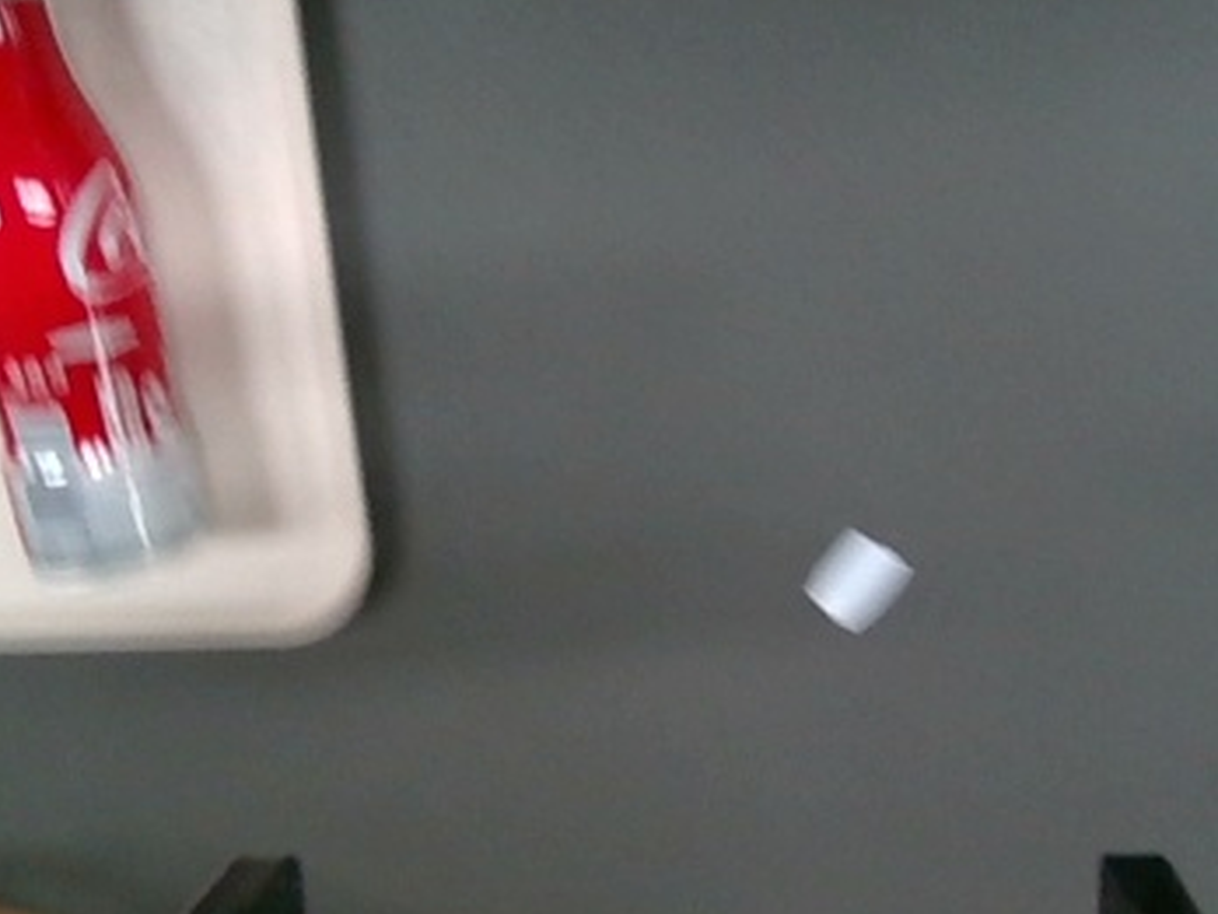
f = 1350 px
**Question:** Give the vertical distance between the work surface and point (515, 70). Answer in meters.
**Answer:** 0.000

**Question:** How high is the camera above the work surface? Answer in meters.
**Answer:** 0.409

